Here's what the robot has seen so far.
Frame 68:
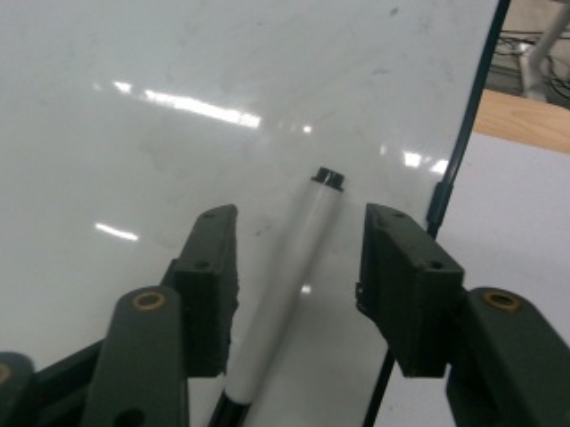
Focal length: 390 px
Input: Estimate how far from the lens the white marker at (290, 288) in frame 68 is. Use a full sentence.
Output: Relative to the camera, the white marker at (290, 288) in frame 68 sits at a depth of 12.3 centimetres.
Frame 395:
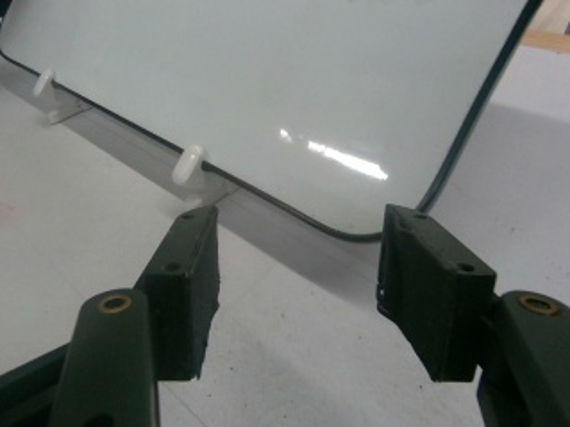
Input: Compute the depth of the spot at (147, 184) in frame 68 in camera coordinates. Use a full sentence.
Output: The distance between the camera and the spot at (147, 184) in frame 68 comes out to 12.5 centimetres.
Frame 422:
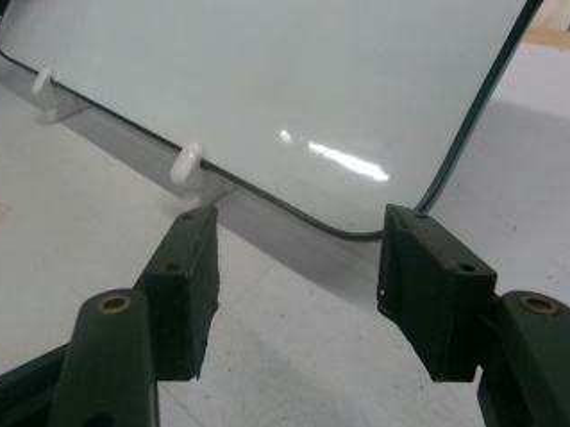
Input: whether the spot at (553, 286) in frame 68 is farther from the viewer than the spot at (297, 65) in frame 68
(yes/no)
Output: yes
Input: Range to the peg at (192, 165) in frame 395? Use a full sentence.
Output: Looking through the camera, the peg at (192, 165) in frame 395 is about 19.6 centimetres away.
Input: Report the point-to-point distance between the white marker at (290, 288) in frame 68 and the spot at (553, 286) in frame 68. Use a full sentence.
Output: A string stretched from the white marker at (290, 288) in frame 68 to the spot at (553, 286) in frame 68 would measure 21.0 centimetres.
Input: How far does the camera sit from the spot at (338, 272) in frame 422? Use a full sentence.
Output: Along the camera's viewing axis, the spot at (338, 272) in frame 422 is 18.6 centimetres out.
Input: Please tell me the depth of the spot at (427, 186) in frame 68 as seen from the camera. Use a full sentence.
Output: The spot at (427, 186) in frame 68 has a depth from the camera of 11.8 centimetres.
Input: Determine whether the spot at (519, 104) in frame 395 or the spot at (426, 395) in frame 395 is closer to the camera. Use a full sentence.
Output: Of the spot at (426, 395) in frame 395 and the spot at (519, 104) in frame 395, the one nearer the lens is the spot at (426, 395) in frame 395.
